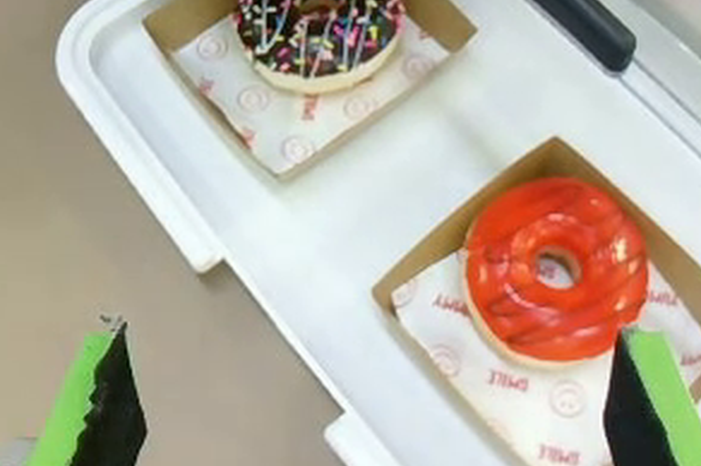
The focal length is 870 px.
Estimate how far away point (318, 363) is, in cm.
40.2
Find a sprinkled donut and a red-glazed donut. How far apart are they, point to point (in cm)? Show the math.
Sprinkled donut: at (318, 8), depth: about 47.7 cm
Red-glazed donut: at (570, 222), depth: about 40.8 cm
Offset across the image: about 16.5 cm
Depth offset = 47.7 - 40.8 = 6.9 cm
Distance = sqrt(offset across the image^2 + depth offset^2) = sqrt(16.5^2 + 6.9^2) = 17.9 cm
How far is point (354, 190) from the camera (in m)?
0.459
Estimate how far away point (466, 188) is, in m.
0.459
